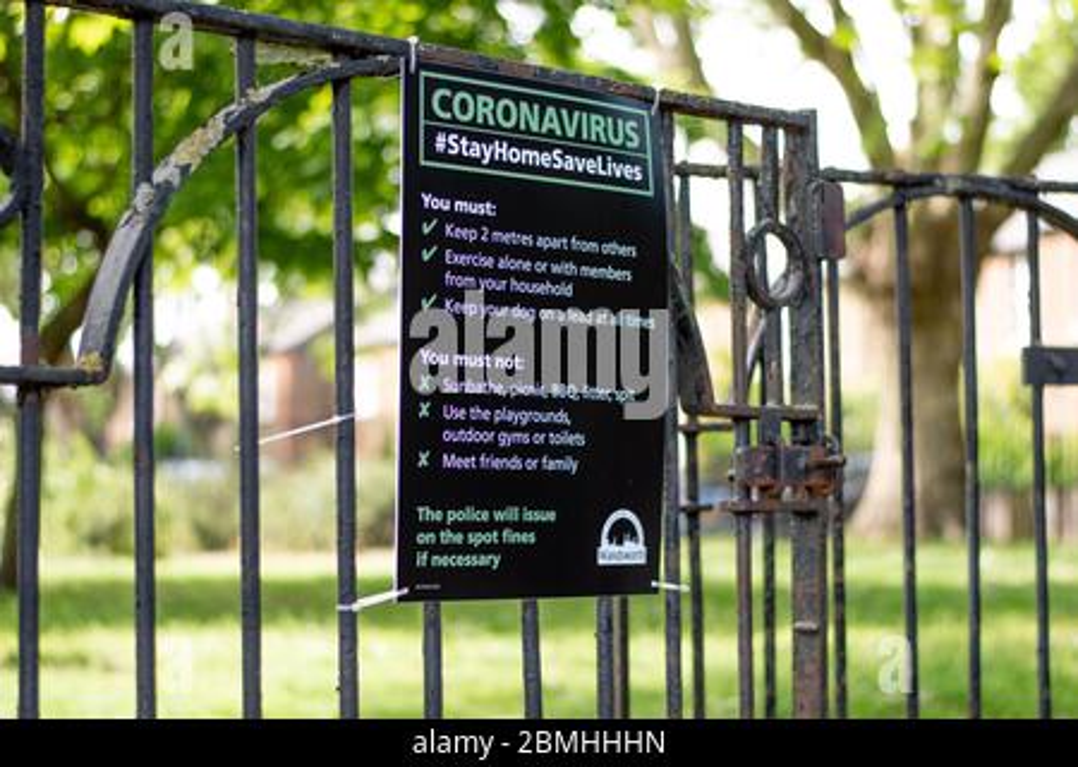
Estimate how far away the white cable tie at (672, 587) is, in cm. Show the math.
Edge pixels: (651, 585), (690, 588)
Actual size ≈ 7.5 cm
Apparent size = √((690 − 651)² + (588 − 585)²) = 39 px
Focal length ≈ 1910 px
Distance = focal length × actual size / apparent size = 1910 × 7.5 / 39 = 367.3 cm
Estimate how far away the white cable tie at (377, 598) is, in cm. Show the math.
Edge pixels: (337, 611), (409, 590)
Actual size ≈ 12.8 cm
Apparent size = √((409 − 337)² + (611 − 590)²) = 75 px
Distance = focal length × actual size / apparent size = 1910 × 12.8 / 75 = 326.0 cm
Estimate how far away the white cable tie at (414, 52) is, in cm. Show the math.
Edge pixels: (413, 35), (414, 74)
Actual size ≈ 6.8 cm
Apparent size = √((414 − 413)² + (74 − 35)²) = 39 px
Distance = focal length × actual size / apparent size = 1910 × 6.8 / 39 = 333.0 cm
